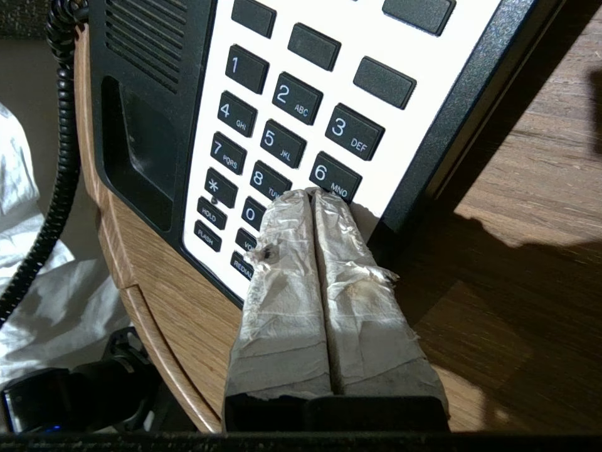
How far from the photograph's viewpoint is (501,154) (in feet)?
0.398

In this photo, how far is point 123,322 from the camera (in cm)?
68.4

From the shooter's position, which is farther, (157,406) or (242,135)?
(157,406)

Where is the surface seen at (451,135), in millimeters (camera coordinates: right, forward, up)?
(32, 90, 20)

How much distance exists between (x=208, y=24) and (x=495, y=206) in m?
0.101

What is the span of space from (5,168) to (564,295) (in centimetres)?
53.2

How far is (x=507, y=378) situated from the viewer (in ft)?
0.456

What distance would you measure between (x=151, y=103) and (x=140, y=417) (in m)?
0.500

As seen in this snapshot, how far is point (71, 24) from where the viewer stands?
20.3 cm

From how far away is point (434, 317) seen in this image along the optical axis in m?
0.148

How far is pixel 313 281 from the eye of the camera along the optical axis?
89 millimetres

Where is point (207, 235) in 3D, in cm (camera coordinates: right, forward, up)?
(-3.6, 15.2, -0.4)

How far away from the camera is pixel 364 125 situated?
0.325 feet

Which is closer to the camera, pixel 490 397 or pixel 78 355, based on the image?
pixel 490 397

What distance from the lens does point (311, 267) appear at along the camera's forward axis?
92mm

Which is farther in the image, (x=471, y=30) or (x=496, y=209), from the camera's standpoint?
(x=496, y=209)

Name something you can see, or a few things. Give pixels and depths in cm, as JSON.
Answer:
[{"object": "keys", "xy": [283, 145], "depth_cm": 11.4}]

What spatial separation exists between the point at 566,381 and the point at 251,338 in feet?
0.354
